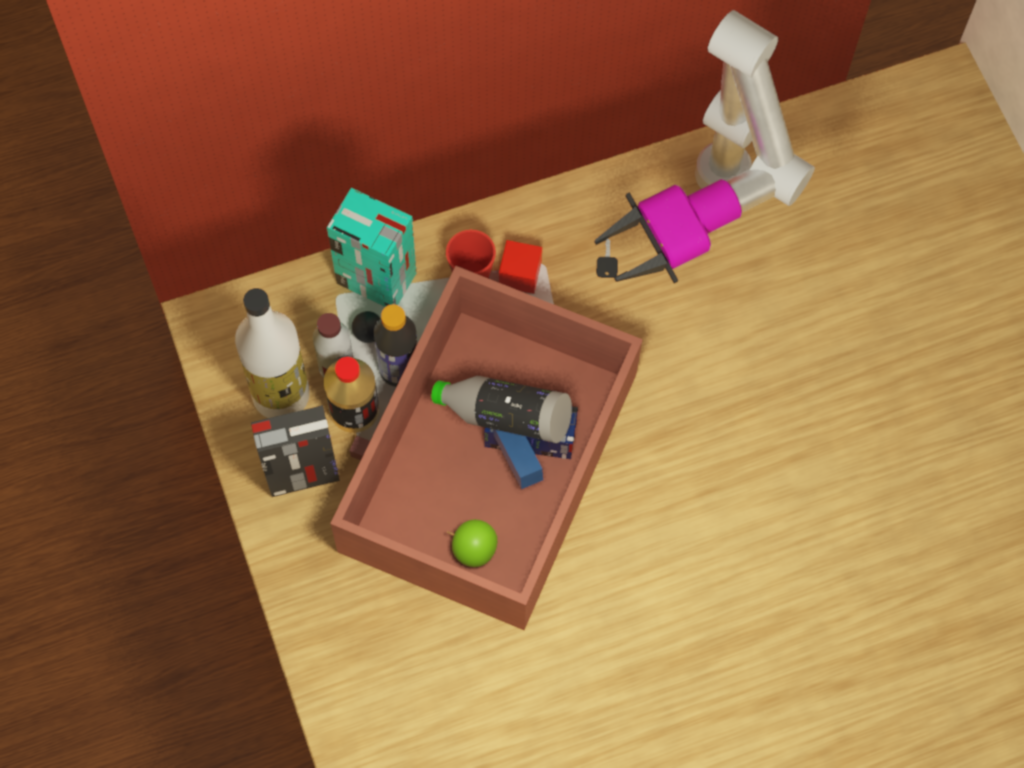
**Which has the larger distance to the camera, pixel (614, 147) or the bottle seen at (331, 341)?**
pixel (614, 147)

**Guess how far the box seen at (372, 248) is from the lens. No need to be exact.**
approximately 2.5 m

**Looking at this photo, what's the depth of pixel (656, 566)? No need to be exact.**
approximately 2.6 m

